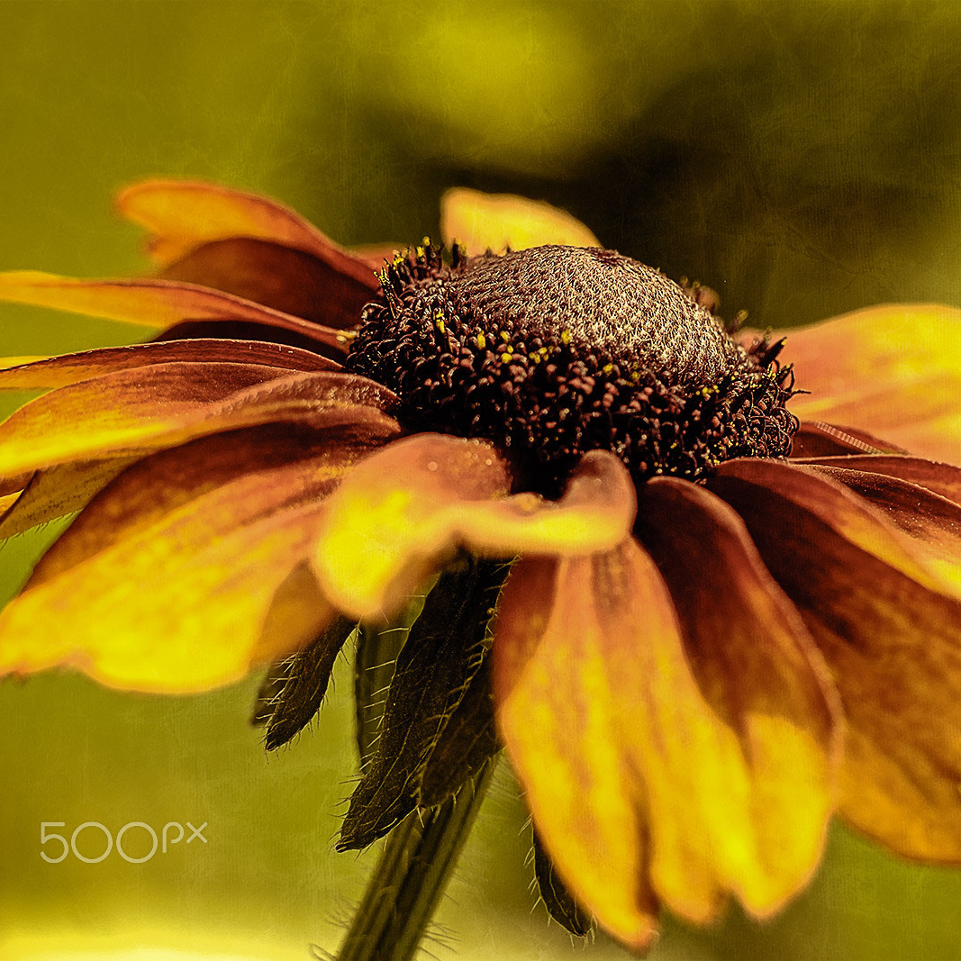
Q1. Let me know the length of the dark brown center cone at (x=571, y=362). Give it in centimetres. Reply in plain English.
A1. The real-world length of the dark brown center cone at (x=571, y=362) comes to approximately 2.5 cm.

